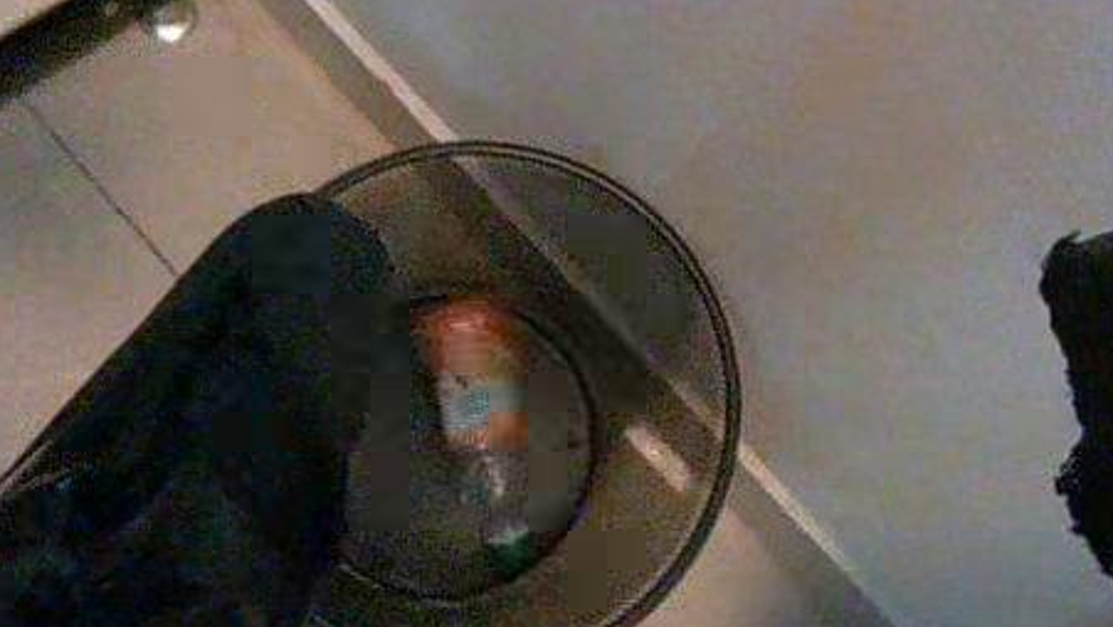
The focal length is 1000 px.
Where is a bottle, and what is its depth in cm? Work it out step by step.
Location: (467, 336)
Opposite edges: (458, 300), (531, 559)
Apparent span = sqrt((531 - 458)^2 + (559 - 300)^2) = 269 px
Actual span ≈ 18.8 cm
Distance from the camera = focal length * actual span / apparent span = 1000 * 18.8 / 269 = 69.9 cm
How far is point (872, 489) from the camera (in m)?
0.601
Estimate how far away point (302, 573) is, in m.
0.075
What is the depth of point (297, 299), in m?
0.082
